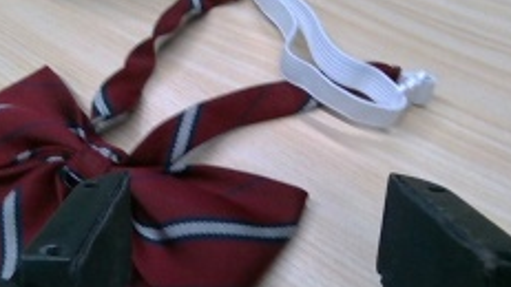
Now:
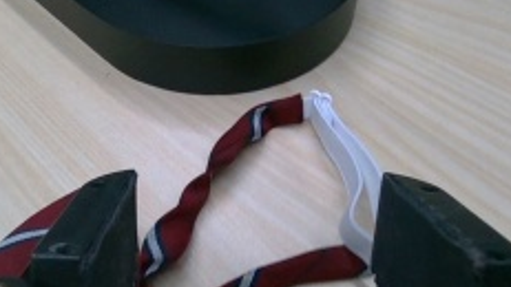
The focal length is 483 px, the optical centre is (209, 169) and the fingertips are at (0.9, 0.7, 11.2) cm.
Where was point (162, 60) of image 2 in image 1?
out of view
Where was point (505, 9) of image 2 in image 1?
out of view
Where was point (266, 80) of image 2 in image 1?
out of view
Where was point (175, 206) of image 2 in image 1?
[121, 69]
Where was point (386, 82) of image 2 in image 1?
out of view
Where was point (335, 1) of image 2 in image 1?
out of view
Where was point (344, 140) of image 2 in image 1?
out of view
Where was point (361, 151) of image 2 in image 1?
[295, 0]
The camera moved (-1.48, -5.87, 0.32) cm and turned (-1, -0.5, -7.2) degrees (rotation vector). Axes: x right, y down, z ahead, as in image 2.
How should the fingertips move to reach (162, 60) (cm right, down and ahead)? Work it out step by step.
In image 1: out of view, so can't triangulate
Estimated depth: about 21.5 cm
Right of the camera = (x - centre x) * depth / focal length = (162 - 209) * 21.5 / 483 = -2.1 cm
Down from the camera = (y - centre y) * depth / focal length = (60 - 169) * 21.5 / 483 = -4.9 cm
From the fingertips = (right, down, depth) - fingertips = (-2.1, -4.9, 21.5) - (0.9, 0.7, 11.2) = (-3.0, -5.6, 10.3) cm
Between the fingers? no
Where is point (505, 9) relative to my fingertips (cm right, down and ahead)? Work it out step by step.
In image 1: out of view, so can't triangulate
Estimated depth: about 25.9 cm
Right of the camera: about 16.1 cm
Down from the camera: about -8.7 cm
From the fingertips = (right, down, depth) - fingertips = (16.1, -8.7, 25.9) - (0.9, 0.7, 11.2) = (15.2, -9.4, 14.7) cm
Between the fingers? no
